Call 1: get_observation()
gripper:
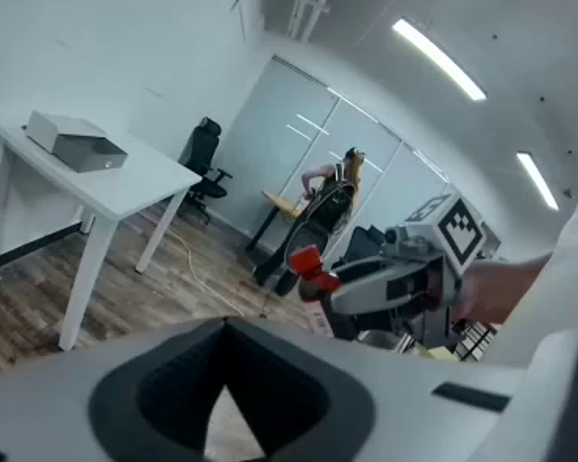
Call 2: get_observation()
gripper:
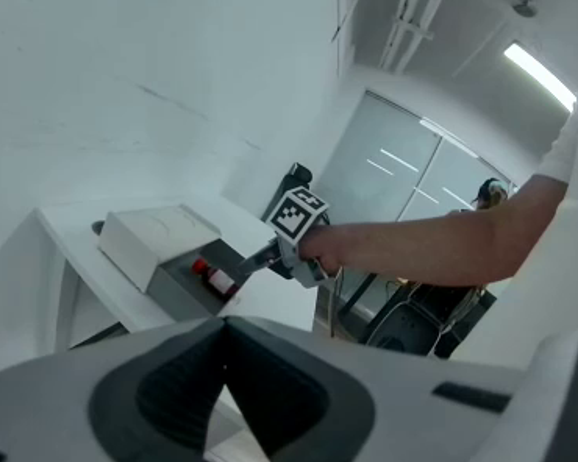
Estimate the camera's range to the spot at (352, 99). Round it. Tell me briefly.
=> Roughly 2.5 m.
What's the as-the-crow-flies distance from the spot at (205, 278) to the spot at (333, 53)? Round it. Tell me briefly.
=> Just about 1.8 m.
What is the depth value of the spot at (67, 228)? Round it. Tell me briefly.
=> Approximately 0.3 m.
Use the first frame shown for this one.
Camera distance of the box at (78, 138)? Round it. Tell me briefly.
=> The camera is 0.5 m from the box at (78, 138).
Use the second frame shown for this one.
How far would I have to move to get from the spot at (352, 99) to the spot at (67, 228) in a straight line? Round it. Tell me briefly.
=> Just about 2.9 m.
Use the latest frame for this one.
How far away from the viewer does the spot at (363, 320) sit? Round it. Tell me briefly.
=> Roughly 2.8 m from the viewpoint.
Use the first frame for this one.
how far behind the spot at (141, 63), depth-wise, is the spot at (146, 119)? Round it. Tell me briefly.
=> By about 0.4 m.
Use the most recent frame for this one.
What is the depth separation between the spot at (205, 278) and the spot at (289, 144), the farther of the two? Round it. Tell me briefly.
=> Roughly 1.4 m farther from the camera.
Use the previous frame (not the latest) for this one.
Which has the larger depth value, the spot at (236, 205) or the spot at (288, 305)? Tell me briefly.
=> That would be the spot at (236, 205).
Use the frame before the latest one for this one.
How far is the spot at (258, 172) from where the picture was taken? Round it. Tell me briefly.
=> Around 3.0 m.
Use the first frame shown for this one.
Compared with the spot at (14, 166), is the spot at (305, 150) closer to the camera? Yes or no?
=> no
